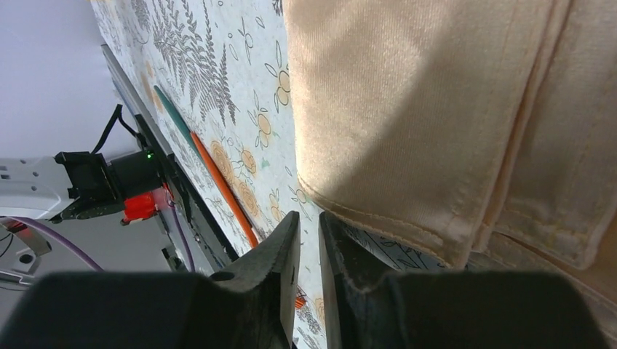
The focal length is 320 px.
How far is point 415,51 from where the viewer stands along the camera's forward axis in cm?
7.6

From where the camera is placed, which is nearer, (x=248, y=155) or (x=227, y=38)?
(x=227, y=38)

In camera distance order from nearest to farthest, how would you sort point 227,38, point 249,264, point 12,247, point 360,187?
point 249,264 → point 360,187 → point 227,38 → point 12,247

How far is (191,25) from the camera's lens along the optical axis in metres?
0.199

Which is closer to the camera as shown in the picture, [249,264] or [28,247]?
[249,264]

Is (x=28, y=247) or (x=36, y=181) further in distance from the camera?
(x=28, y=247)

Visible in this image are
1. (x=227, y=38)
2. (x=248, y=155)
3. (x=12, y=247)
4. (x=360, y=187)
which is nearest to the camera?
(x=360, y=187)

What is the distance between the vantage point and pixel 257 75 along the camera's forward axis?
0.154 m

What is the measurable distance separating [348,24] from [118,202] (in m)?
0.453

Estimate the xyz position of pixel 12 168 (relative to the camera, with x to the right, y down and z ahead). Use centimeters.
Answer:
(-32.7, -1.1, 33.9)

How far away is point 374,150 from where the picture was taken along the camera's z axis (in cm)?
9.7

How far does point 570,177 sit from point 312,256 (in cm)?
13.6

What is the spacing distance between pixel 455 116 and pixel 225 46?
13.8cm

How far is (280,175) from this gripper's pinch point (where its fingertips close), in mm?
36

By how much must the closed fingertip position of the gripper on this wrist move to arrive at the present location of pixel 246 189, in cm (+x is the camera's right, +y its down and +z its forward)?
(-4.7, -1.0, 8.2)

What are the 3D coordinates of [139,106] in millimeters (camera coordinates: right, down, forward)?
(-278, -116, 505)

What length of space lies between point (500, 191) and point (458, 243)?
19mm

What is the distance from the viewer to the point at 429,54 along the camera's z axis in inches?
2.92

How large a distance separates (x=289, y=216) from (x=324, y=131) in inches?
1.72

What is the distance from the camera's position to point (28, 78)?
56.7 centimetres

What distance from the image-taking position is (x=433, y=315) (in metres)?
0.031

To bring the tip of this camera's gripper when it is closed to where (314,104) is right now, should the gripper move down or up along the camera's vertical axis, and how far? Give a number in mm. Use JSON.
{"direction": "up", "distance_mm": 43}

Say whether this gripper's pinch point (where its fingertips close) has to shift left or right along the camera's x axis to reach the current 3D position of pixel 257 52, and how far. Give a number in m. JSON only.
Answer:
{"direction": "left", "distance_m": 0.025}

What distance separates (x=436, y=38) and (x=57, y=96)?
77.3 cm

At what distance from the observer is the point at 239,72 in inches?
6.66

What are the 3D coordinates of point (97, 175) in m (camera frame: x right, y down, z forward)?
(-0.287, -0.003, 0.419)

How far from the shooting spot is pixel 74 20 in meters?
0.553
